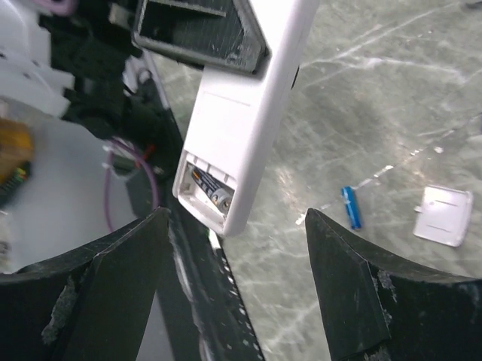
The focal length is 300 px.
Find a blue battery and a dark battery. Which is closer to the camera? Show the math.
Blue battery: at (347, 191), depth ≈ 30.1 cm
Dark battery: at (208, 183), depth ≈ 15.5 cm
Comparison: 15.5 < 30.1
Answer: dark battery
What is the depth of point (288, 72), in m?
0.13
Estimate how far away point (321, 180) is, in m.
0.33
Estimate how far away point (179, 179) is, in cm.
17.6
